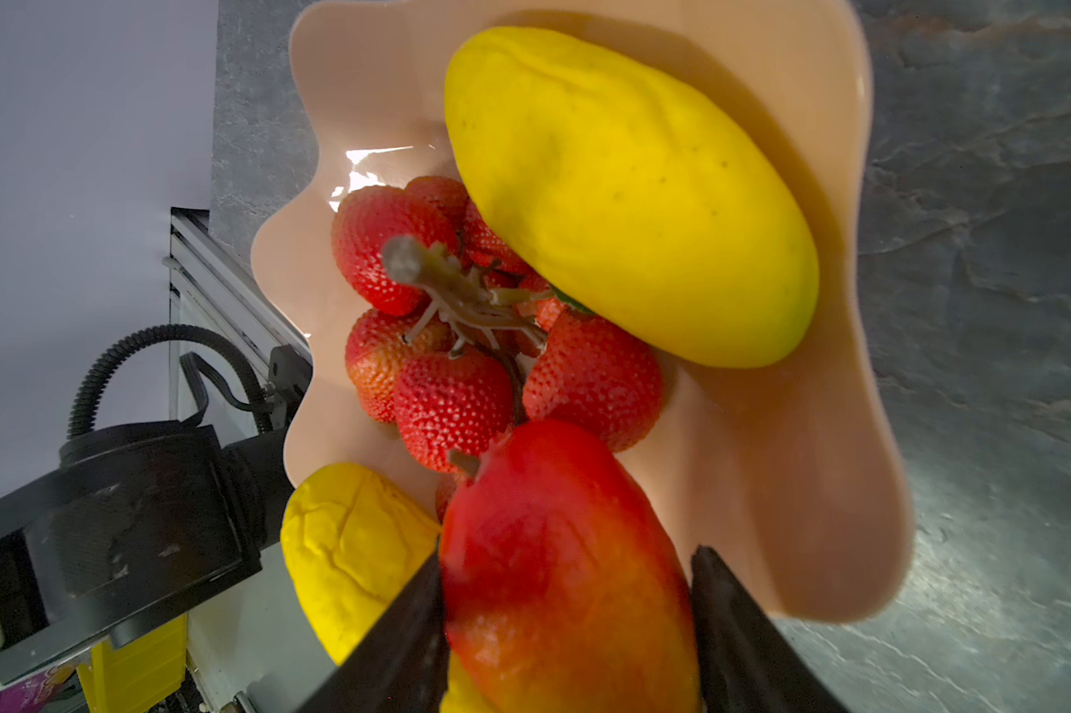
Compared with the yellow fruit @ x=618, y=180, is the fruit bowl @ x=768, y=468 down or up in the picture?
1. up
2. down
2
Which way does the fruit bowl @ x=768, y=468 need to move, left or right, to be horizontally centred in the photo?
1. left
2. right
1
